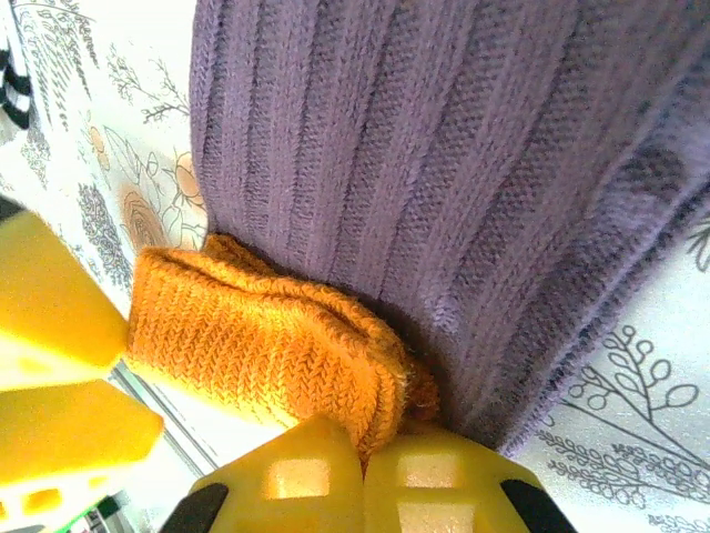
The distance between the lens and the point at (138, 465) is 11.6 centimetres.
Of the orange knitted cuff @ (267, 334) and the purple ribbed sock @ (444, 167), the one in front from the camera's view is the purple ribbed sock.
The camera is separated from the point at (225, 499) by 5.9 centimetres.
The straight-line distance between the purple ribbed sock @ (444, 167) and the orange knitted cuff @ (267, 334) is 4.9 centimetres.
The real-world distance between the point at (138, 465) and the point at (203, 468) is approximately 15.1 centimetres.
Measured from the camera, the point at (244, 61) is 8.3 centimetres away.
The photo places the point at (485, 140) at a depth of 6.1 centimetres.
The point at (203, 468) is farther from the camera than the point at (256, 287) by 15.8 centimetres.
